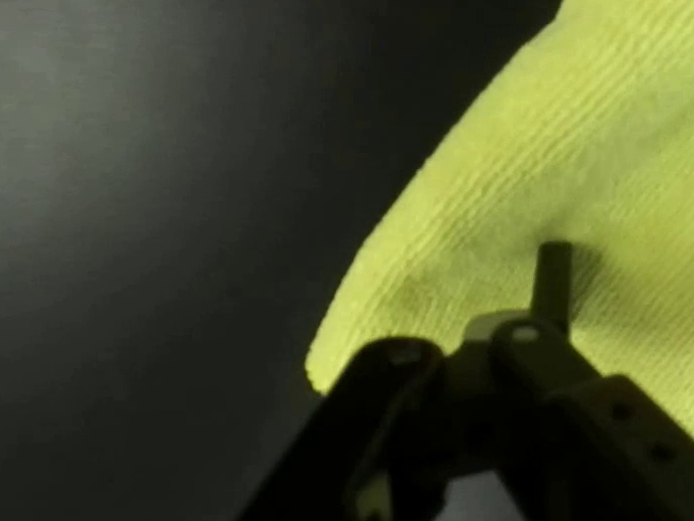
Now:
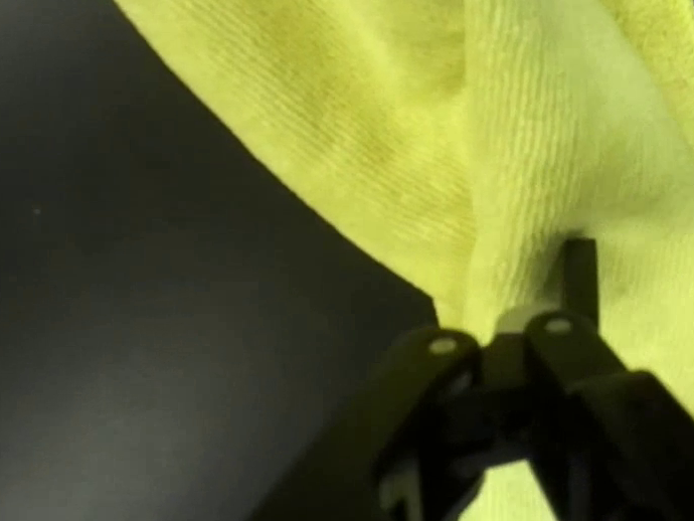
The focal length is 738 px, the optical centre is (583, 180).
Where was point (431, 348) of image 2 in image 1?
on the gripper
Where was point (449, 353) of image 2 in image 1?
on the gripper
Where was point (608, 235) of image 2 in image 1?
moved
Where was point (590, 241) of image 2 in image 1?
moved
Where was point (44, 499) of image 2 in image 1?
out of view
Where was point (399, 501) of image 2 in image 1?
on the gripper
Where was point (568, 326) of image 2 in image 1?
on the gripper
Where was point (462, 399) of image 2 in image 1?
on the gripper
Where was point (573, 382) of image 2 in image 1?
on the gripper
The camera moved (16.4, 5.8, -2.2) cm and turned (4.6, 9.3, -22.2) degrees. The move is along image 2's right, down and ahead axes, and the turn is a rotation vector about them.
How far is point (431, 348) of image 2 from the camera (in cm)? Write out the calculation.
Same point in image 1: it moves with the camera, so can't triangulate
Depth ≈ 11.5 cm
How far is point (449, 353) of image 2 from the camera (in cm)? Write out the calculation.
Same point in image 1: it moves with the camera, so can't triangulate
Depth ≈ 11.4 cm
